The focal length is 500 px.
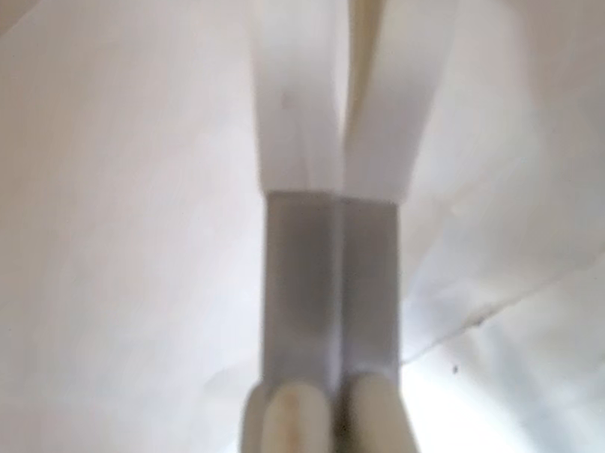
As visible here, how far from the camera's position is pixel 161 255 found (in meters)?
0.165

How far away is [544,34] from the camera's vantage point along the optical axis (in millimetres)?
145

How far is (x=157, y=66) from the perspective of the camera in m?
0.158

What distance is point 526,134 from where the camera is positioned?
150 mm

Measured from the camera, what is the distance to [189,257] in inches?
6.40

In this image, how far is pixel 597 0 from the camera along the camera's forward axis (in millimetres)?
140

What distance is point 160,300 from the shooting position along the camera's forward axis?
16.7 cm

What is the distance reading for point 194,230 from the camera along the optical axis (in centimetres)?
16.1

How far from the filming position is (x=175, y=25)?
0.155 metres
